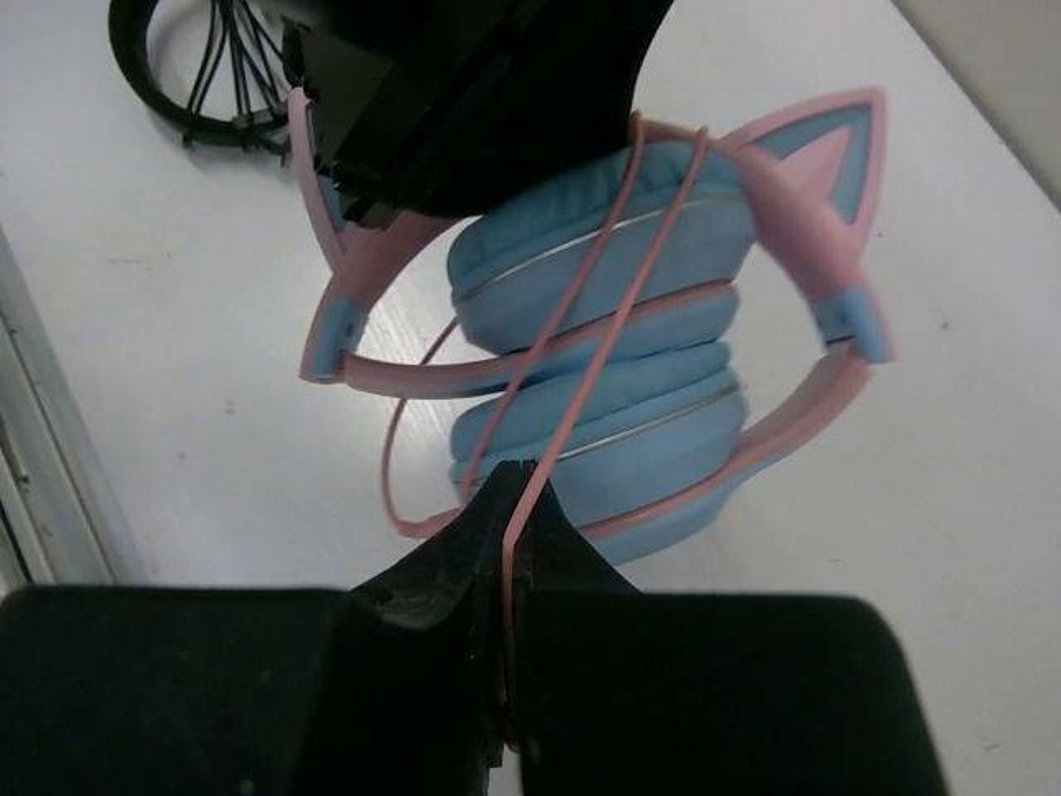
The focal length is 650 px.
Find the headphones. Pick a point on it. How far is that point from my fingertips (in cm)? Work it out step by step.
Where the fingertips would meet: pixel (519, 477), depth ≈ 14.9 cm
Headphones: pixel (657, 448), depth ≈ 15.9 cm
Forward = object depth - fingertip depth = 15.9 - 14.9 = 1.0 cm
Right of the fingertips ≈ 3.3 cm
Down from the fingertips ≈ -0.6 cm
Total distance = sqrt(forward^2 + right^2 + down^2) = sqrt(1.0^2 + 3.3^2 + (-0.6)^2) = 3.5 cm
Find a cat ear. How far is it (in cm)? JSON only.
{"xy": [826, 140], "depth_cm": 18.8}
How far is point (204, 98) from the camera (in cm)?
46.6
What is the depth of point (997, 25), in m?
0.487
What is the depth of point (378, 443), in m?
0.418
